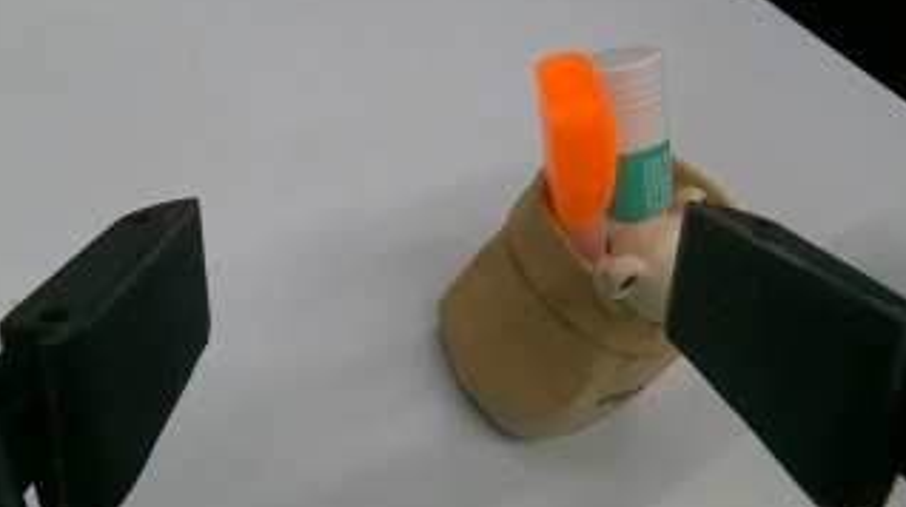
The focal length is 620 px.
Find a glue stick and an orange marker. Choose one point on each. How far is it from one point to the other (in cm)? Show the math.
Glue stick: pixel (628, 66), depth ~ 17.1 cm
Orange marker: pixel (576, 115), depth ~ 15.2 cm
Gap in the image plane ~ 2.6 cm
Depth gap = 17.1 - 15.2 = 1.9 cm
Total distance = sqrt(gap in the image plane**2 + depth gap**2) = sqrt(2.6**2 + 1.9**2) = 3.2 cm
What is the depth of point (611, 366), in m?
0.178
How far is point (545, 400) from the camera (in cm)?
19.2
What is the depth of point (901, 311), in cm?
6.8
